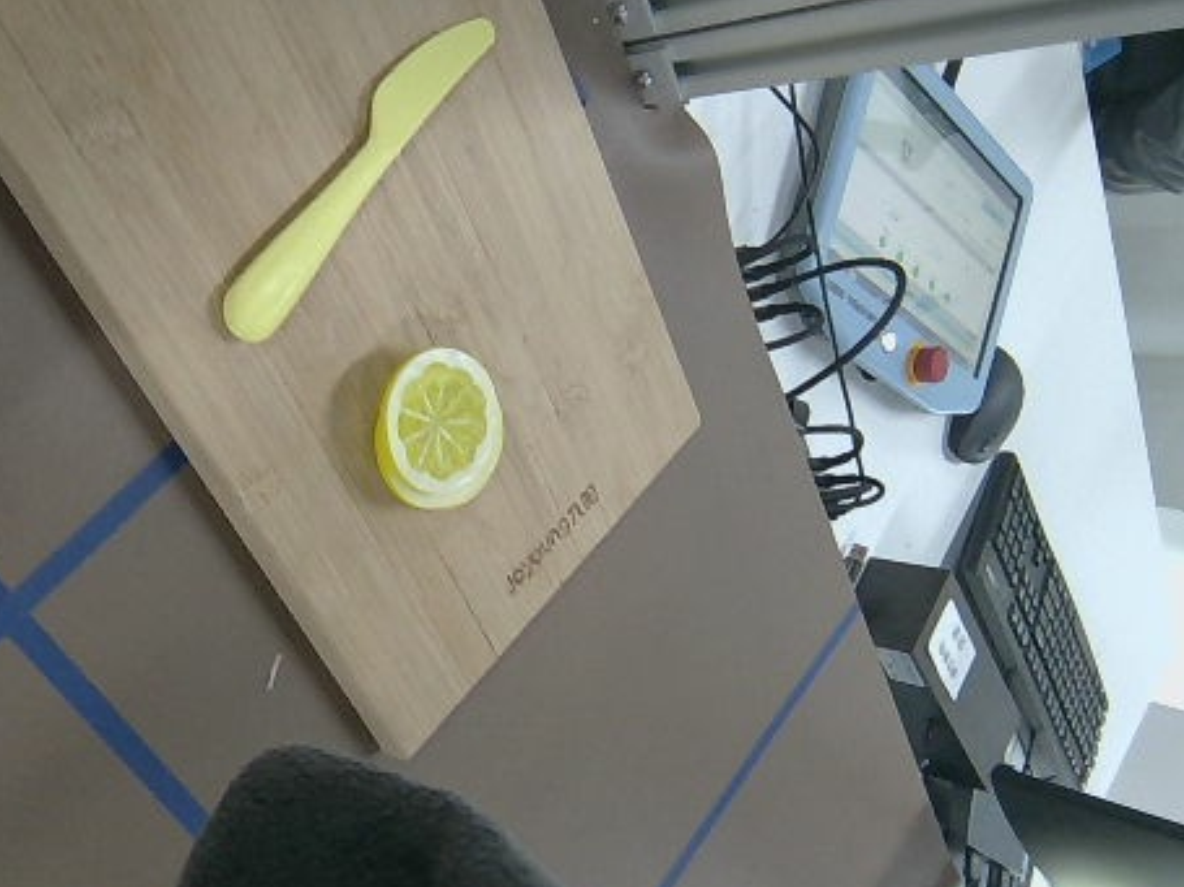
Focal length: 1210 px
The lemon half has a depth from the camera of 473 mm.
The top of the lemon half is 35 mm above the table.
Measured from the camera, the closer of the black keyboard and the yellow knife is the yellow knife.
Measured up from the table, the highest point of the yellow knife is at 24 mm.
